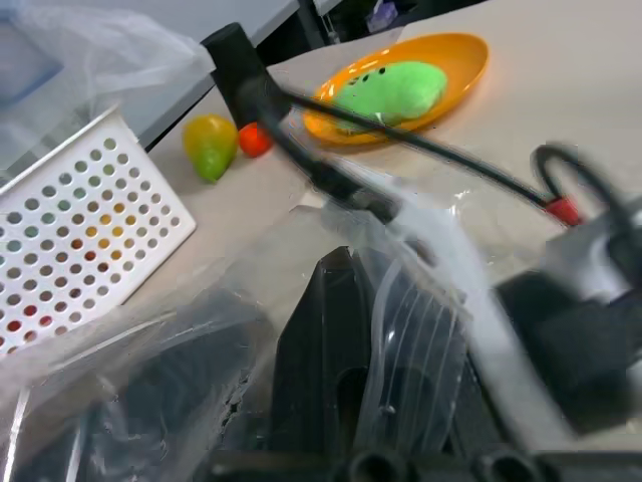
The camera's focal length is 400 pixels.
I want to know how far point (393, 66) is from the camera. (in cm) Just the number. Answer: 35.5
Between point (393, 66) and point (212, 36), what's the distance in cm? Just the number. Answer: 25.2
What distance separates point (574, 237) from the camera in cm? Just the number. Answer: 11.1
